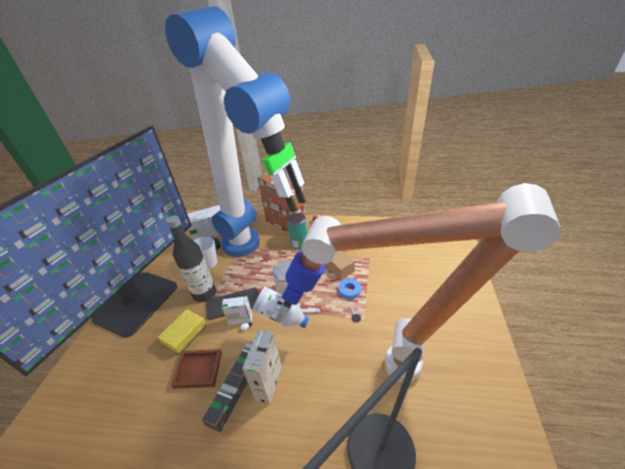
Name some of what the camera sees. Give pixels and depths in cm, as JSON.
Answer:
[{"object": "monitor", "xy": [86, 249], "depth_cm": 84.4}, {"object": "cup", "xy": [210, 253], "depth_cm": 109.2}, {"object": "can", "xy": [297, 230], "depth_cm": 111.6}, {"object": "sponge", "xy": [182, 331], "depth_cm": 90.2}]

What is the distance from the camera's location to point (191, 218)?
1.21 m

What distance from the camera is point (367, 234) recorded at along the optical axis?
0.59 m

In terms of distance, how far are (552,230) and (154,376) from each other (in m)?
0.92

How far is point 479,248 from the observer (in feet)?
1.72

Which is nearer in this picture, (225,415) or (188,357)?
(225,415)

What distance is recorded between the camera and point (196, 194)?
8.768 feet

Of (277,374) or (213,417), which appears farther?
(277,374)

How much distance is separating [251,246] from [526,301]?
1463 mm

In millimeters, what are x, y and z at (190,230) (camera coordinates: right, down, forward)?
(-449, -16, 1208)

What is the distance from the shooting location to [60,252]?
2.578ft

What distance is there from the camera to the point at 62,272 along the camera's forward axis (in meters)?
0.80

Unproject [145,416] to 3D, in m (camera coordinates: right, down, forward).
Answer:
(-0.394, 0.431, 0.774)

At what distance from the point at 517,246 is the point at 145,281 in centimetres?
106.2

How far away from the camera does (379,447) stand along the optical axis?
2.227 feet

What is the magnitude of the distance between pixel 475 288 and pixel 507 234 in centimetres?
13.5

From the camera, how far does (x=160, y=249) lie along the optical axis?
107.5cm

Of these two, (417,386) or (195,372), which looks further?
(195,372)
